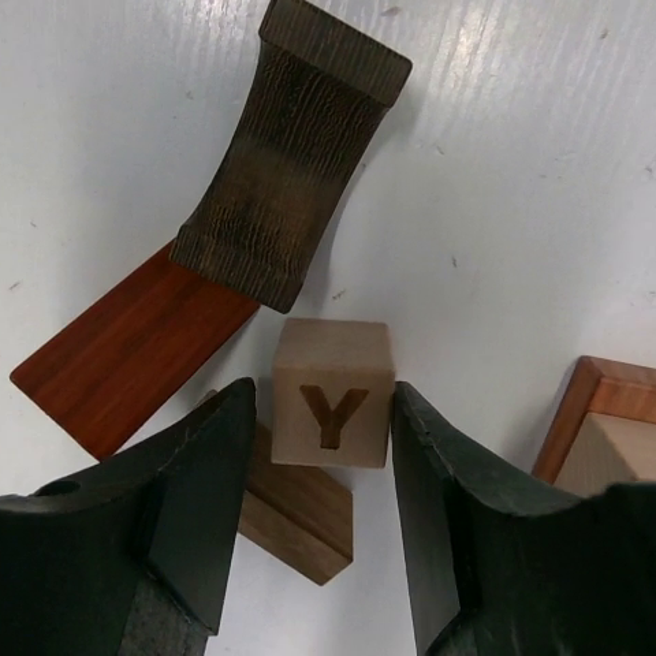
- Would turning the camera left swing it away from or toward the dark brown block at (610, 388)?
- away from
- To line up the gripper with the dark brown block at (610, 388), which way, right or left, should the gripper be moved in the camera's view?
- right
